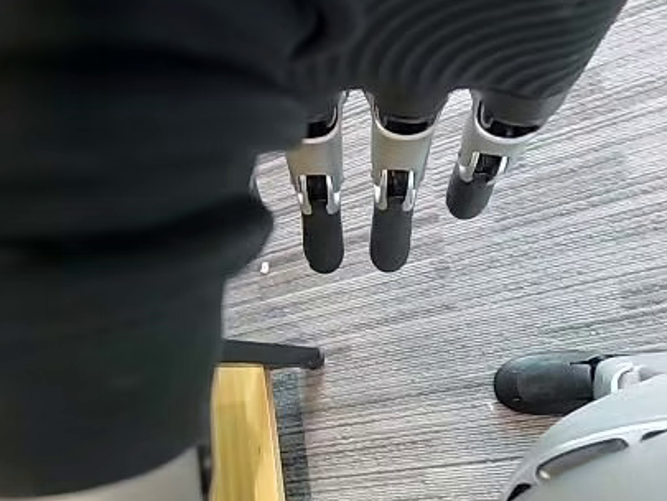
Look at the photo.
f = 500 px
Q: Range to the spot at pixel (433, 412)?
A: 55 cm.
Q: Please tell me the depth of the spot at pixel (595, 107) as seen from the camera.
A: 53 cm.
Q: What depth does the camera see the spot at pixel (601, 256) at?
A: 50 cm.
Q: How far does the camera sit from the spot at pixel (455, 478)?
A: 52 cm.
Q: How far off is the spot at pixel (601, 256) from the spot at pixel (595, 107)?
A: 16 cm.
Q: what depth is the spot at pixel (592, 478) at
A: 10 cm.
